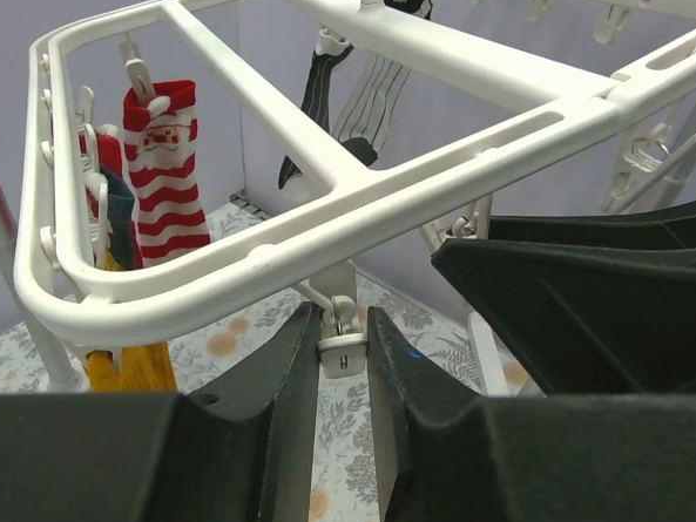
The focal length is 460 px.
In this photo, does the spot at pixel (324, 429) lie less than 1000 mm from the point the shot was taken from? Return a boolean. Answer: true
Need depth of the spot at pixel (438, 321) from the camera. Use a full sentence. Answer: The range from the camera to the spot at pixel (438, 321) is 700 mm.
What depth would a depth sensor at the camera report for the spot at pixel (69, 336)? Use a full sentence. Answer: The spot at pixel (69, 336) lies at roughly 109 mm from the camera.
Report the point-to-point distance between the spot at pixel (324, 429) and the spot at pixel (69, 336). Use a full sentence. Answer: The distance separating the spot at pixel (324, 429) and the spot at pixel (69, 336) is roughly 478 mm.
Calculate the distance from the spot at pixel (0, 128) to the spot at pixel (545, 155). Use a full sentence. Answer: The vector from the spot at pixel (0, 128) to the spot at pixel (545, 155) has a length of 602 mm.
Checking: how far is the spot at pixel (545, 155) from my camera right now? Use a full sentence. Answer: The spot at pixel (545, 155) is at a depth of 139 mm.
